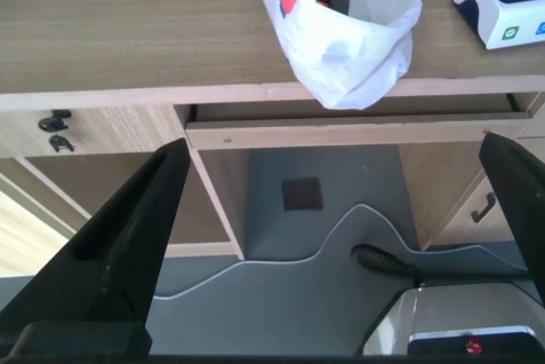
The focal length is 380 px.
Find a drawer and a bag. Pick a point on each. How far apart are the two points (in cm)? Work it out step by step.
Drawer: pixel (134, 128), depth ≈ 51.8 cm
Bag: pixel (347, 53), depth ≈ 36.1 cm
Difference in the image plane ≈ 27.7 cm
Depth difference = 51.8 - 36.1 = 15.7 cm
Distance = √(difference in the image plane² + depth difference²) = √(27.7² + 15.7²) = 31.8 cm
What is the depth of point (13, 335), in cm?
6.7
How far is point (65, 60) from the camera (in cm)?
46.2
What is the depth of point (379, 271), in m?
1.023
